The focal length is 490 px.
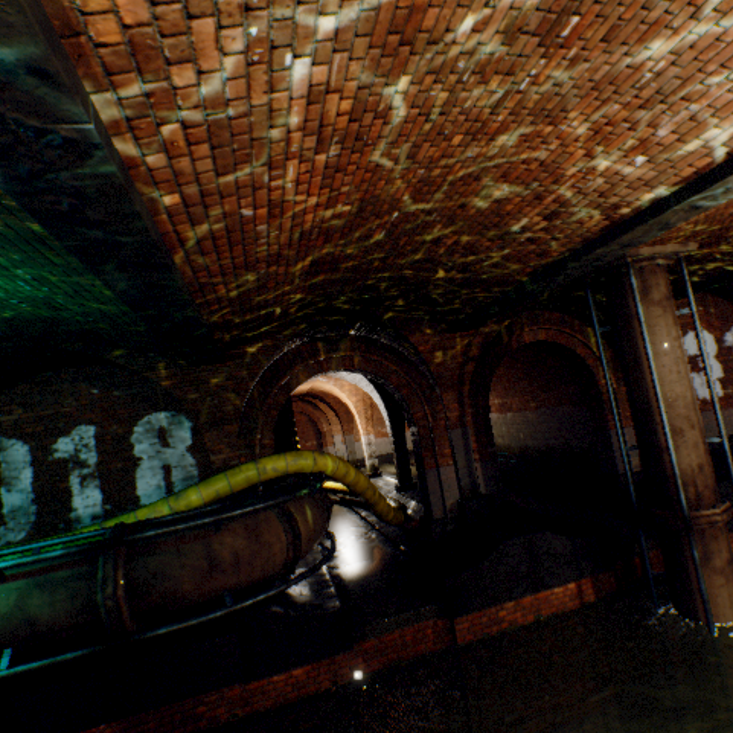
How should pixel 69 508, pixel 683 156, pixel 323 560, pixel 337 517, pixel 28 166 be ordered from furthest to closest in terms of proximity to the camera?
pixel 337 517 > pixel 69 508 > pixel 323 560 > pixel 683 156 > pixel 28 166

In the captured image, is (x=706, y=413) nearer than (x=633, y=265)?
No

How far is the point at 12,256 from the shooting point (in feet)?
13.3

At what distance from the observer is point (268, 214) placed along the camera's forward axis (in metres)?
4.03

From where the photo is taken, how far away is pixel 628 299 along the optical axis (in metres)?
7.83

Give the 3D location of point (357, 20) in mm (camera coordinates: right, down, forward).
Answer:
(-34, -1632, 2289)

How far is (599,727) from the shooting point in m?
8.53

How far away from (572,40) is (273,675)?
866 cm

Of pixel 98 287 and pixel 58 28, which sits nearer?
pixel 58 28

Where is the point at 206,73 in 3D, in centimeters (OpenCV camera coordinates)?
(-73, -136, 231)

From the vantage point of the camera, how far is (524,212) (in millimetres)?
4954

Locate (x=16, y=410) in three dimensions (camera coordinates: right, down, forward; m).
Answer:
(-6.41, 0.80, 9.50)

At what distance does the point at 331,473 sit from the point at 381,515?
6.94 feet

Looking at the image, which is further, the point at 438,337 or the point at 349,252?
the point at 438,337

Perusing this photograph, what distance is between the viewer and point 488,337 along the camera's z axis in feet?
34.8

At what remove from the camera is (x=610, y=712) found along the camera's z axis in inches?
339

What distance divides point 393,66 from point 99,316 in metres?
4.79

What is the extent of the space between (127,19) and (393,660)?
8754mm

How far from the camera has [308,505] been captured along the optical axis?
734 centimetres

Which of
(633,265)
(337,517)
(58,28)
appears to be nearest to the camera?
(58,28)

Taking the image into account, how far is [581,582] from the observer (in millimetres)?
8829

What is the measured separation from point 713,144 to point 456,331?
654 centimetres

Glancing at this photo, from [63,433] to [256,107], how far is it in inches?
353
